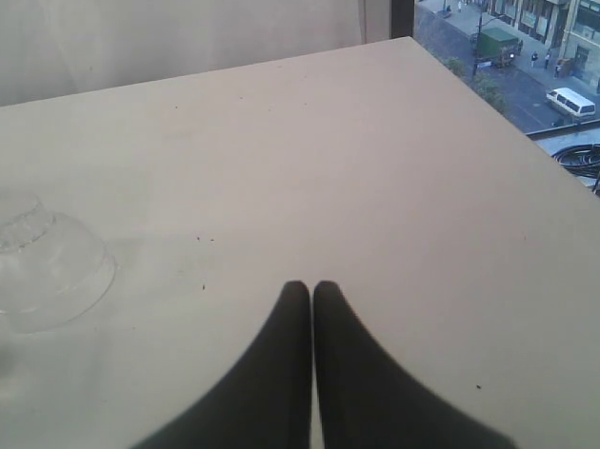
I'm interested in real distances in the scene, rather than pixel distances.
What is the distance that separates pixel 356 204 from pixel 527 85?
172.2 cm

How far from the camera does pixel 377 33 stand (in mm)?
758

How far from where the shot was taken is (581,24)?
1.691 m

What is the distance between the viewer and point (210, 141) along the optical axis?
0.520 meters

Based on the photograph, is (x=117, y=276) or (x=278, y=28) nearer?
(x=117, y=276)

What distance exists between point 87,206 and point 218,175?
0.415 feet

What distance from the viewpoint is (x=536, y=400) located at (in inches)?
10.49

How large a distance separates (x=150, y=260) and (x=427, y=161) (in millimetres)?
269

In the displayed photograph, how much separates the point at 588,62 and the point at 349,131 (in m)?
1.645

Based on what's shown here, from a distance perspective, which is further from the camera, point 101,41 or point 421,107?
point 101,41

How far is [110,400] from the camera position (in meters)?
0.293

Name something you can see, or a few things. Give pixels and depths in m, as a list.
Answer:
- cap (42, 263): 0.340 m

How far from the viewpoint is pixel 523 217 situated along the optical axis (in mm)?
379

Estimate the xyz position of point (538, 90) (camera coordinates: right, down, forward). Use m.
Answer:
(0.911, -0.512, 1.794)

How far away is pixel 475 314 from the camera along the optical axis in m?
0.313

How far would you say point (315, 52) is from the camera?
756 mm

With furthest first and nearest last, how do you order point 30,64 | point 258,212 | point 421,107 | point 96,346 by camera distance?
point 30,64 → point 421,107 → point 258,212 → point 96,346

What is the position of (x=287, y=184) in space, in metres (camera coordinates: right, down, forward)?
(-0.012, -0.039, 0.445)
